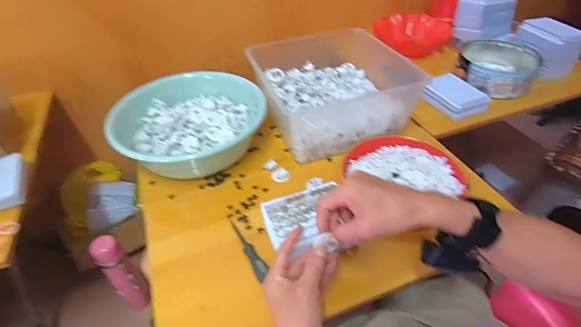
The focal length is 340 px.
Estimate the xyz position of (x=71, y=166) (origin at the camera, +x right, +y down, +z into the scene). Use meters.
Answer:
(-0.731, 0.010, 1.133)

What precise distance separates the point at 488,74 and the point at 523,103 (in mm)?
123

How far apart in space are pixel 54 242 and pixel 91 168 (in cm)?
27.7

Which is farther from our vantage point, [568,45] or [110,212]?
[110,212]

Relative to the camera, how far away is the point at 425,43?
3.532 feet

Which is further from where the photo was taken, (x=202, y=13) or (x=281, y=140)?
(x=202, y=13)

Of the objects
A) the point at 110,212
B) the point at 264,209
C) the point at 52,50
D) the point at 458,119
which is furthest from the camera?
the point at 110,212

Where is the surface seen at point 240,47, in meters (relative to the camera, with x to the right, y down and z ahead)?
(-0.159, -0.370, 1.084)

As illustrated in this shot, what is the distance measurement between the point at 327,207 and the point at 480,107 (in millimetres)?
559

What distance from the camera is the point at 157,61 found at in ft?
3.446

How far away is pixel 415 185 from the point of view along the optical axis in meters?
0.619

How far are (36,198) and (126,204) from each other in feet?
0.897

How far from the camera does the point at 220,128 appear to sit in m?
0.699

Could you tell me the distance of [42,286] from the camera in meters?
0.922

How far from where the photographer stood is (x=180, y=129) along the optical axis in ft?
2.287

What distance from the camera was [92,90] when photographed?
99.9 cm

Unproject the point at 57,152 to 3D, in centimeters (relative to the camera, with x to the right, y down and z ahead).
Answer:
(-75.7, -3.7, 110.2)

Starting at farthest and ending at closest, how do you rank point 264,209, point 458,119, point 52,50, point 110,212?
point 110,212, point 52,50, point 458,119, point 264,209

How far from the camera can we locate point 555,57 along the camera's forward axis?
34.88 inches

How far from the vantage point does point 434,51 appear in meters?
1.071

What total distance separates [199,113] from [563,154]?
93.9 centimetres

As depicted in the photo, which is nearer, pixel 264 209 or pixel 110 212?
pixel 264 209

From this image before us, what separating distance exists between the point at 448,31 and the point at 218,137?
2.573 feet
